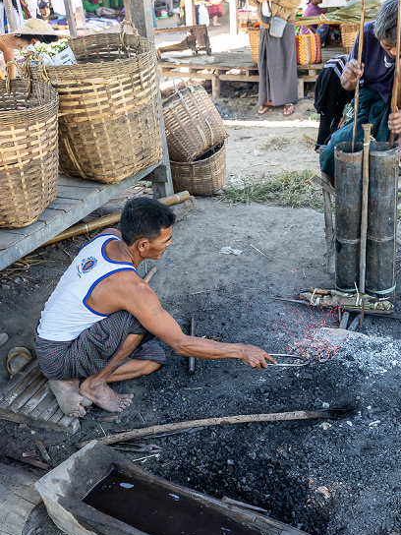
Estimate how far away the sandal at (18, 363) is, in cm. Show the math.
Endpoints: (7, 371), (29, 350)
Real size ≈ 19.6 cm
Apparent size = sqrt((29 - 7)^2 + (371 - 350)^2) = 30 px
Focal length ≈ 560 px
Depth = focal length * real size / apparent size = 560 * 19.6 / 30 = 365.9 cm
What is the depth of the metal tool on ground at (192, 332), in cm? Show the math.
Endpoints: (193, 316), (191, 374)
Real size ≈ 37.6 cm
Apparent size = sqrt((193 - 191)^2 + (374 - 316)^2) = 58 px
Depth = focal length * real size / apparent size = 560 * 37.6 / 58 = 363.0 cm
